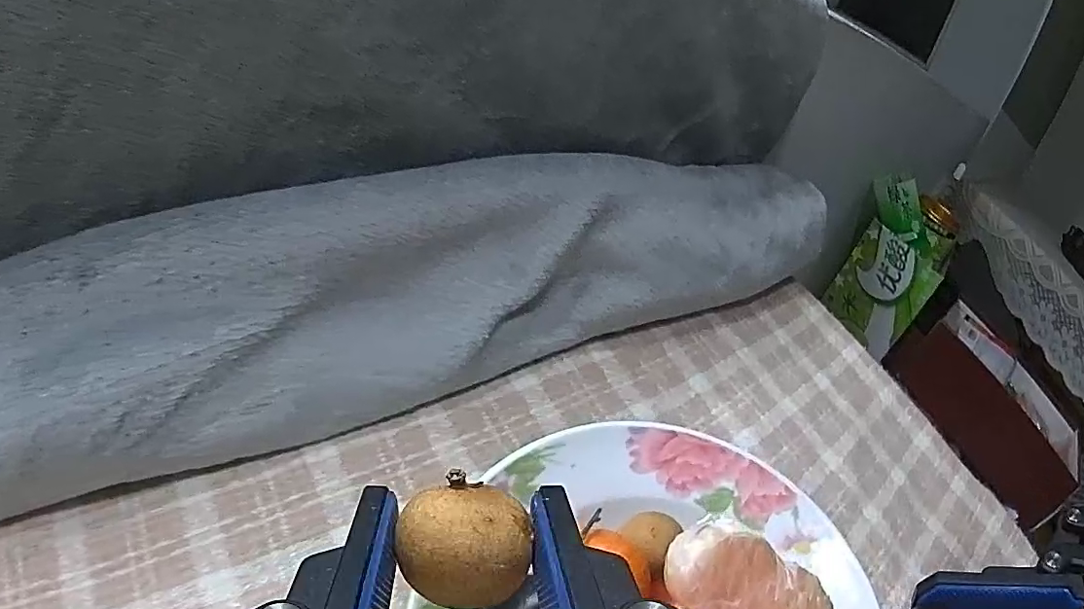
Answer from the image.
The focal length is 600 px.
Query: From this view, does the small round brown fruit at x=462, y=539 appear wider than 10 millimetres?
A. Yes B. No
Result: A
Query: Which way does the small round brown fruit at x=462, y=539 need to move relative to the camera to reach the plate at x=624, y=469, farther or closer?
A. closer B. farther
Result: B
